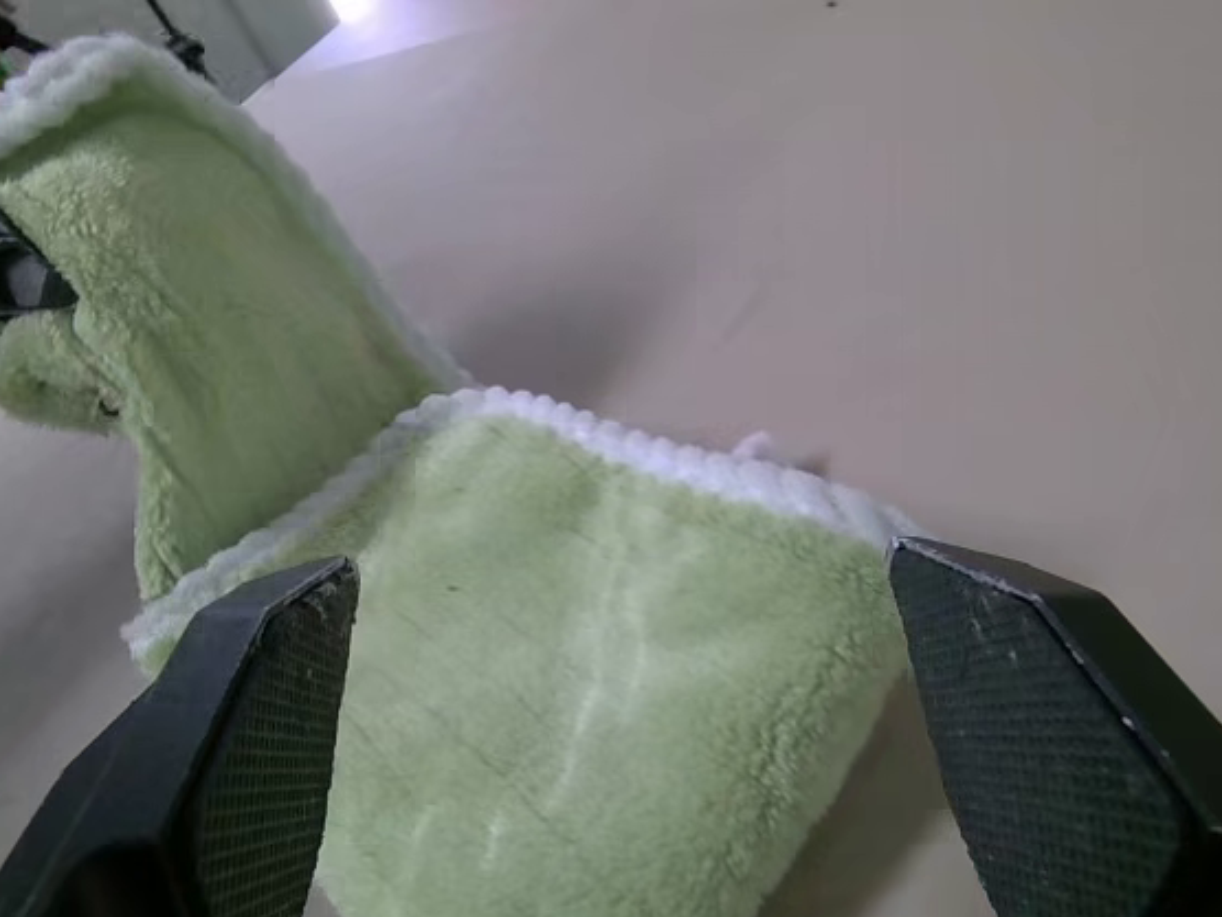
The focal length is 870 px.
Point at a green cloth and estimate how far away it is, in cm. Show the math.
Location: (231, 335)
Edge pixels: (21, 416), (298, 175)
Apparent span = √((298 - 21)² + (416 - 175)²) = 367 px
True span ≈ 9.5 cm
Distance = focal length · true span / apparent span = 870 · 9.5 / 367 = 22.5 cm
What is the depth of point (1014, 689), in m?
0.077
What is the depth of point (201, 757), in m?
0.062
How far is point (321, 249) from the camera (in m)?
0.231
